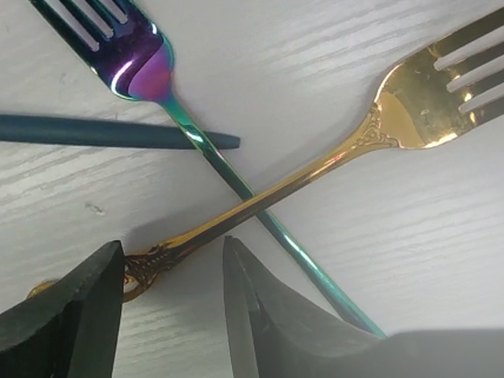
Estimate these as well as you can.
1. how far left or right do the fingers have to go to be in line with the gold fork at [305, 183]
Right: 4.1 centimeters
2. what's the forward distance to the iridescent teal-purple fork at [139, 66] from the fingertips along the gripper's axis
4.2 centimeters
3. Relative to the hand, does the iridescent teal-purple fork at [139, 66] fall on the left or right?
Left
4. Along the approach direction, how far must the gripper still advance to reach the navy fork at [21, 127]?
3.4 centimeters
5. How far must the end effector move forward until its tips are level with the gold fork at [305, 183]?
1.4 centimeters
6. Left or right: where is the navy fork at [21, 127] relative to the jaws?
Left
